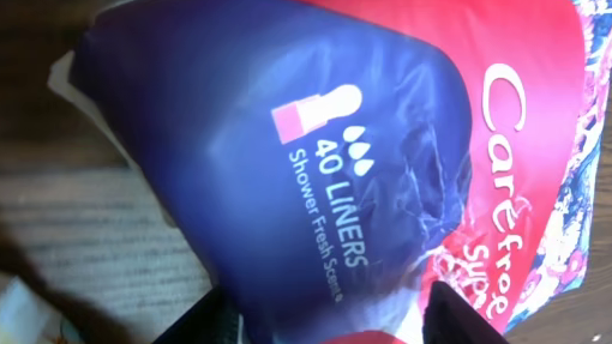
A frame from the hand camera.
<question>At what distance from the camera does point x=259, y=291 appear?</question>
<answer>about 7.7 cm</answer>
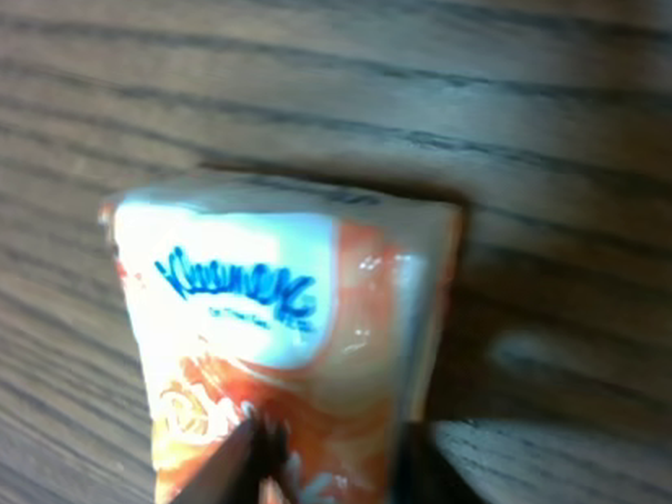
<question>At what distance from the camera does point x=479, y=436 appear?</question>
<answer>about 10.1 cm</answer>
